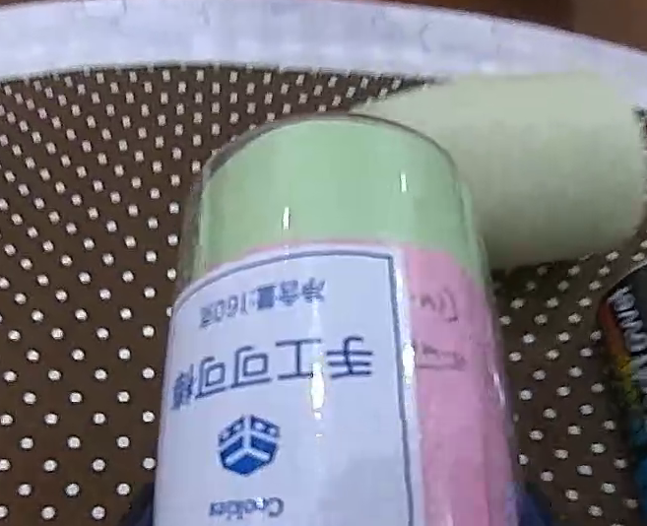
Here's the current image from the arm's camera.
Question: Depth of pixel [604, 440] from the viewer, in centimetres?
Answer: roughly 21.2 cm

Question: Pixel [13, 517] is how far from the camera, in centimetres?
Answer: roughly 16.7 cm

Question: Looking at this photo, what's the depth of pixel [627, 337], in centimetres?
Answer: roughly 21.1 cm

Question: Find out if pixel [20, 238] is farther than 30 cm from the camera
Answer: no

